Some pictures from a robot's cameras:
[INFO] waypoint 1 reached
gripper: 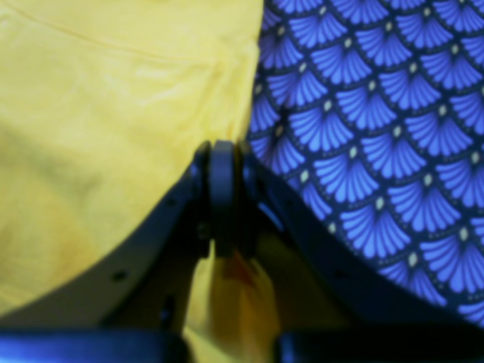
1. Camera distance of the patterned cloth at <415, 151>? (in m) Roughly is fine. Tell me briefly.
I'd estimate 0.14 metres.
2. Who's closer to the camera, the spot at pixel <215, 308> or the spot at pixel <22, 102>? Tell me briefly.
Should be the spot at pixel <215, 308>.
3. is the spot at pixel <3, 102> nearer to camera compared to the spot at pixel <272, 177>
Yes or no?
No.
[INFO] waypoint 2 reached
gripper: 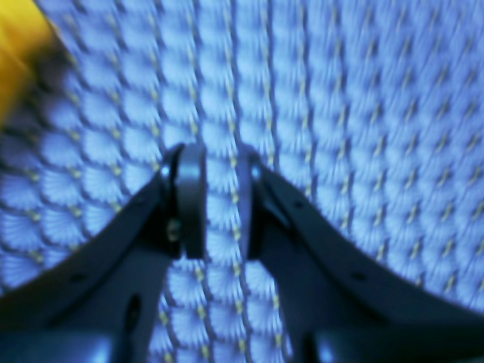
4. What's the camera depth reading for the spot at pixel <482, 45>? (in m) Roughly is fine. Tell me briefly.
I'd say 0.24 metres.
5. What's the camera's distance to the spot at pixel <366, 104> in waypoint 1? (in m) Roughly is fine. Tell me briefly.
Approximately 0.15 metres.
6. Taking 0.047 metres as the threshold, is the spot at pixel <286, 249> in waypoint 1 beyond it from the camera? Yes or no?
Yes.
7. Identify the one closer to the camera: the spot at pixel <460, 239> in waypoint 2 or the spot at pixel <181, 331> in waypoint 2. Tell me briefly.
The nearer one is the spot at pixel <181, 331> in waypoint 2.
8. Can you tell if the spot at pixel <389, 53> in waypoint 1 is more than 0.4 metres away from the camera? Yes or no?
No.
